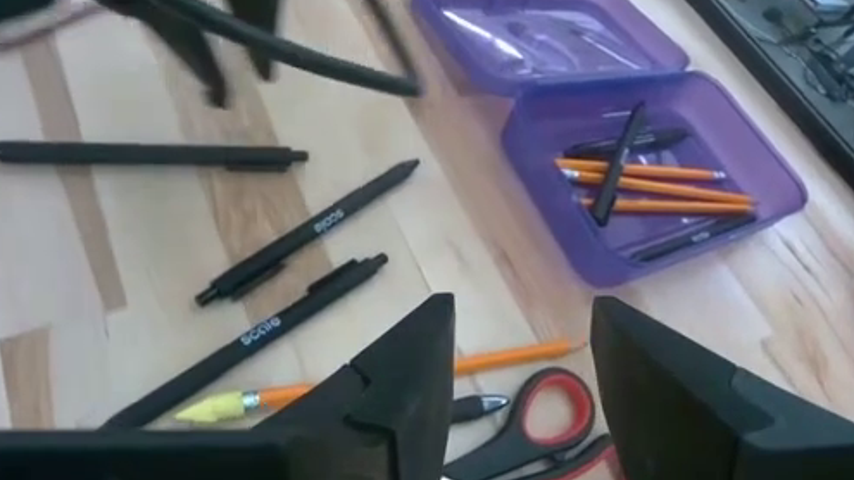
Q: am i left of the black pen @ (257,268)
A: No
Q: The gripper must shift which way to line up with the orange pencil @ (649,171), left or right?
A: right
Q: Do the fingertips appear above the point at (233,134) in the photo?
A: No
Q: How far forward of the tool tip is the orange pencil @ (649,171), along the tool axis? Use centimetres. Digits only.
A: 30.0
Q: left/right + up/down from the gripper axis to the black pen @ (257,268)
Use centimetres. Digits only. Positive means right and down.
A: [-11.2, 5.7]
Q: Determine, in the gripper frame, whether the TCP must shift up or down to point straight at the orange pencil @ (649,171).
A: down
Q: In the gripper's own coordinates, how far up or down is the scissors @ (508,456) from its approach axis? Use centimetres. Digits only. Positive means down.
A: 13.3
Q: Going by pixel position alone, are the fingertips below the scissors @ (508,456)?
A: No
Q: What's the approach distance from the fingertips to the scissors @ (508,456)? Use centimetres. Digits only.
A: 10.4
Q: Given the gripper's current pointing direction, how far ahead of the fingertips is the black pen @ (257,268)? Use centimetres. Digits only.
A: 14.1
